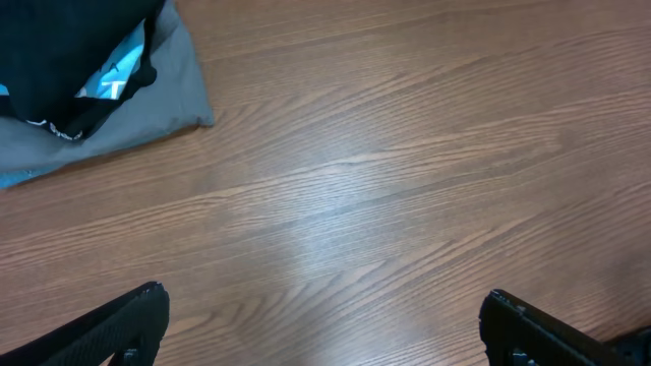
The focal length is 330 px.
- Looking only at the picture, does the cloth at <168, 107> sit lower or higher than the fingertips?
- Higher
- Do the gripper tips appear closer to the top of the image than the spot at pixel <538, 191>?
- No
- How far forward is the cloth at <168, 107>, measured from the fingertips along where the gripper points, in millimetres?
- 377 millimetres
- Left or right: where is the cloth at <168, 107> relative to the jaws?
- Left
